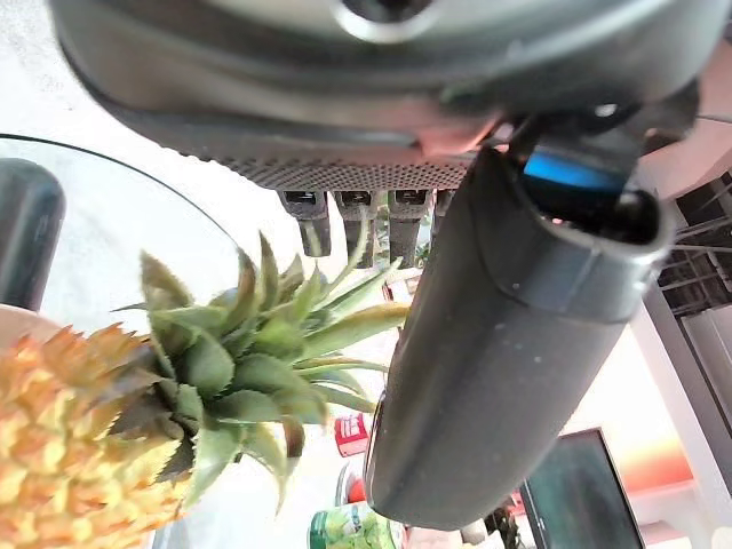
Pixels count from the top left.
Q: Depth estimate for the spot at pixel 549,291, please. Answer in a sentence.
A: Along the camera's viewing axis, the spot at pixel 549,291 is 4.9 centimeters out.
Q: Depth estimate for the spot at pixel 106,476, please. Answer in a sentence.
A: Along the camera's viewing axis, the spot at pixel 106,476 is 11.9 centimeters out.
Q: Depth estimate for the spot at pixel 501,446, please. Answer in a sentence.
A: Along the camera's viewing axis, the spot at pixel 501,446 is 6.8 centimeters out.
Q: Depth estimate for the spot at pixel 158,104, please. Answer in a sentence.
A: Along the camera's viewing axis, the spot at pixel 158,104 is 5.0 centimeters out.
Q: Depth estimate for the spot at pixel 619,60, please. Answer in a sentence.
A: Along the camera's viewing axis, the spot at pixel 619,60 is 4.3 centimeters out.
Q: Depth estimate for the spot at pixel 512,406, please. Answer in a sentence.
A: Along the camera's viewing axis, the spot at pixel 512,406 is 6.1 centimeters out.
